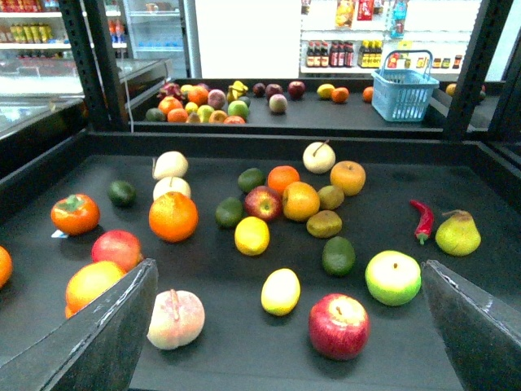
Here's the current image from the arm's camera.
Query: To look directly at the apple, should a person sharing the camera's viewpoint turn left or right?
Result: Right
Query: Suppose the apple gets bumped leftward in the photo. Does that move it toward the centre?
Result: Yes
